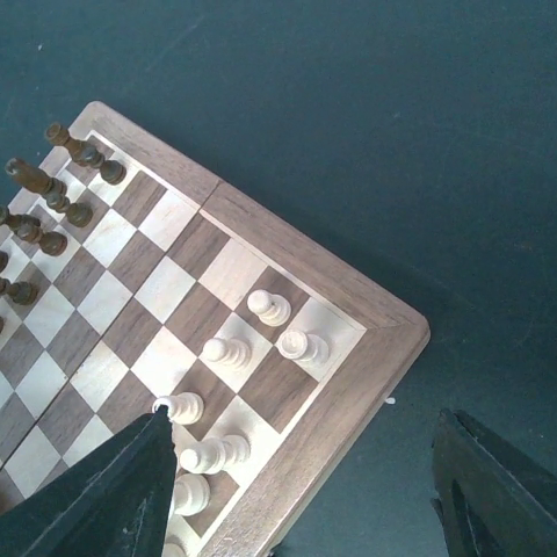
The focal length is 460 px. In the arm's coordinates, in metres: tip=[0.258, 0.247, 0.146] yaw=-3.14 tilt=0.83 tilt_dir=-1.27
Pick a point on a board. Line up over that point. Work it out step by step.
Board: at (151, 281)
Where the gripper would land: (389, 437)
Offset right in the picture ≈ -0.126 m
Offset up in the picture ≈ 0.085 m
Picture right, in the arm's axes = (cos(yaw), sin(yaw)) = (cos(-3.14), sin(-3.14)) = (-1.000, -0.002)
Picture up, in the arm's axes = (-sin(yaw), cos(yaw)) = (0.002, -1.000)
Move = offset right × picture right + offset up × picture up = -0.126 × (-1.000, -0.002) + 0.085 × (0.002, -1.000) = (0.126, -0.085) m
New position = tip + move = (0.258, 0.247) + (0.126, -0.085) = (0.384, 0.162) m
Length of the move = √(0.126² + (-0.085)²) = 0.152 m
Lined up before the move (within 0.02 m)? 0.152 ≥ 0.02, so no
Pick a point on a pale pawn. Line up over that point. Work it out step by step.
Pale pawn: at (273, 310)
Where the gripper would land: (389, 437)
Offset right in the picture ≈ -0.045 m
Offset up in the picture ≈ 0.057 m
Picture right, in the arm's axes = (cos(yaw), sin(yaw)) = (cos(-3.14), sin(-3.14)) = (-1.000, -0.002)
Picture up, in the arm's axes = (-sin(yaw), cos(yaw)) = (0.002, -1.000)
Move = offset right × picture right + offset up × picture up = -0.045 × (-1.000, -0.002) + 0.057 × (0.002, -1.000) = (0.045, -0.057) m
New position = tip + move = (0.258, 0.247) + (0.045, -0.057) = (0.303, 0.190) m
Length of the move = √(0.045² + (-0.057)²) = 0.073 m
Lined up before the move (within 0.02 m)? 0.073 ≥ 0.02, so no
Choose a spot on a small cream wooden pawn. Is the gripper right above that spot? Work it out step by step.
Small cream wooden pawn: at (214, 455)
Where the gripper would land: (389, 437)
Offset right in the picture ≈ -0.066 m
Offset up in the picture ≈ -0.007 m
Picture right, in the arm's axes = (cos(yaw), sin(yaw)) = (cos(-3.14), sin(-3.14)) = (-1.000, -0.002)
Picture up, in the arm's axes = (-sin(yaw), cos(yaw)) = (0.002, -1.000)
Move = offset right × picture right + offset up × picture up = -0.066 × (-1.000, -0.002) + (-0.007) × (0.002, -1.000) = (0.066, 0.007) m
New position = tip + move = (0.258, 0.247) + (0.066, 0.007) = (0.324, 0.254) m
Length of the move = √(0.066² + 0.007²) = 0.066 m
Lined up (within 0.02 m)? 0.066 ≥ 0.02, so no
